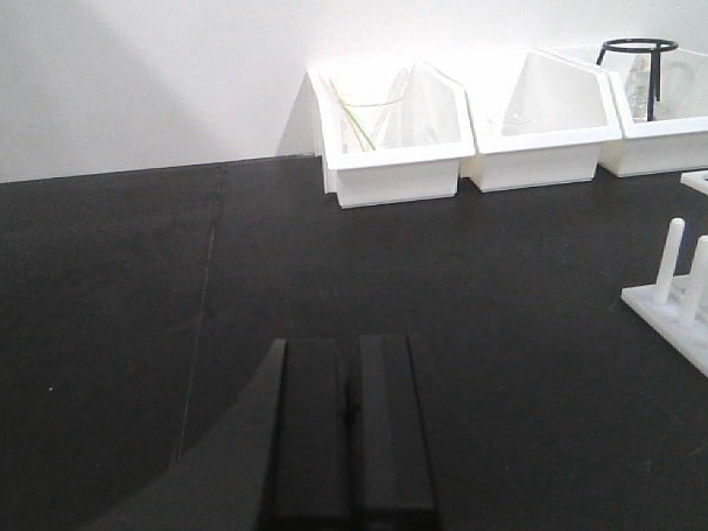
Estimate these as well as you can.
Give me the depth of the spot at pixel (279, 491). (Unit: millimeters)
78

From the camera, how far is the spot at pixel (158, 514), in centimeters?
6.7

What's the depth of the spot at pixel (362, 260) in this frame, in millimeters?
521

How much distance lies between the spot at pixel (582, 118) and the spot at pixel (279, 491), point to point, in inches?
26.1

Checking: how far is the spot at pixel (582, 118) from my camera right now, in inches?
25.6

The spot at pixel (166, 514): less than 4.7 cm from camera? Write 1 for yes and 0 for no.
0

